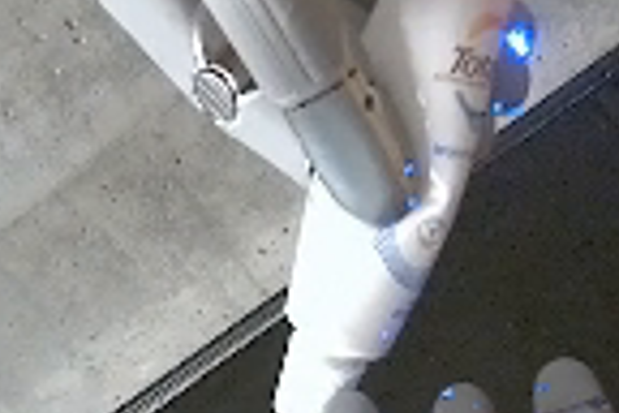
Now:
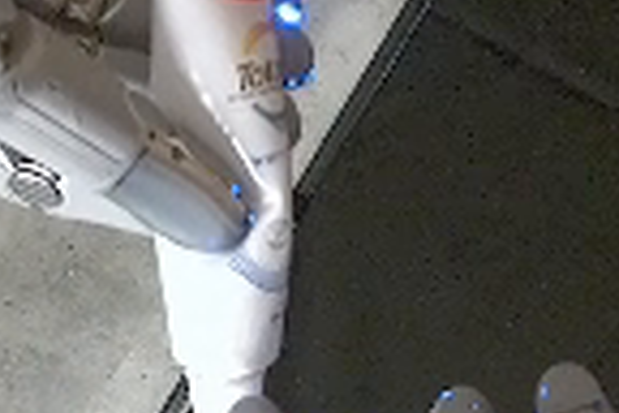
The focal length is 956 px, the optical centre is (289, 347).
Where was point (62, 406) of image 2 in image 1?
[114, 304]
